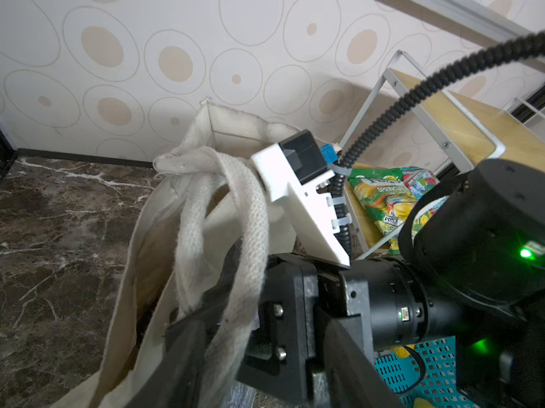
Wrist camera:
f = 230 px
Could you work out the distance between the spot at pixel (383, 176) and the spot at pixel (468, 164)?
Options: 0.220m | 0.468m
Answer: 0.220m
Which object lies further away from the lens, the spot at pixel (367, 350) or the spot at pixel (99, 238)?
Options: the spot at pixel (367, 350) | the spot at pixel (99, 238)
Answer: the spot at pixel (99, 238)
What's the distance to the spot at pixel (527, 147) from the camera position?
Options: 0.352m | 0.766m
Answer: 0.352m
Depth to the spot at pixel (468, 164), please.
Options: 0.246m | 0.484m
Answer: 0.246m
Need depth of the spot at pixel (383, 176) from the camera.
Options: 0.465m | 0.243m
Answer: 0.465m
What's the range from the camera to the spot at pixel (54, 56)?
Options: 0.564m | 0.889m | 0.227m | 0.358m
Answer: 0.358m
